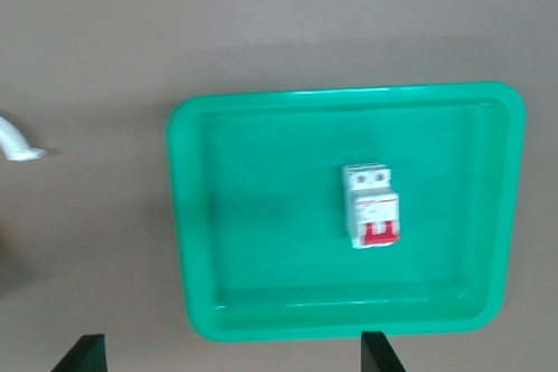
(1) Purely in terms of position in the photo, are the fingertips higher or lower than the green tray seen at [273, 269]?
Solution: lower
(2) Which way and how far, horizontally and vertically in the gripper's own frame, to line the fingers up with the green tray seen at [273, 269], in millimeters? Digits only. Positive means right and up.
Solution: [26, -72]
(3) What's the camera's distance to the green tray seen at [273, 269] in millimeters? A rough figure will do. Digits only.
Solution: 476
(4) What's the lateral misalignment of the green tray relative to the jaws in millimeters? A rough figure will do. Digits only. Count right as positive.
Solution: 26
